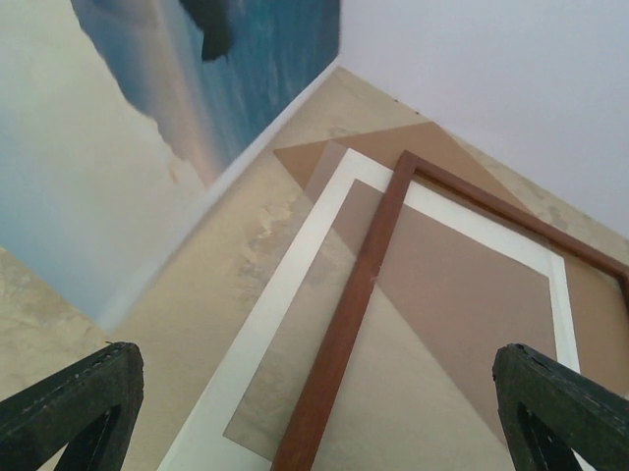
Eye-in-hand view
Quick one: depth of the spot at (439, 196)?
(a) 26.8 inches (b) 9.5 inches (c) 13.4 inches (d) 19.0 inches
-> d
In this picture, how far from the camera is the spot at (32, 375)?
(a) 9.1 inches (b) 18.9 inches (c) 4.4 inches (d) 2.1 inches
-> a
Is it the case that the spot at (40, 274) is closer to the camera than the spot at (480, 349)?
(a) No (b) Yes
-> b
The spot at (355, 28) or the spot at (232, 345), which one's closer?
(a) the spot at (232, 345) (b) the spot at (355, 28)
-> a
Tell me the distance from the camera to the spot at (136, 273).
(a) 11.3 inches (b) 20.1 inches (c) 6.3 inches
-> a
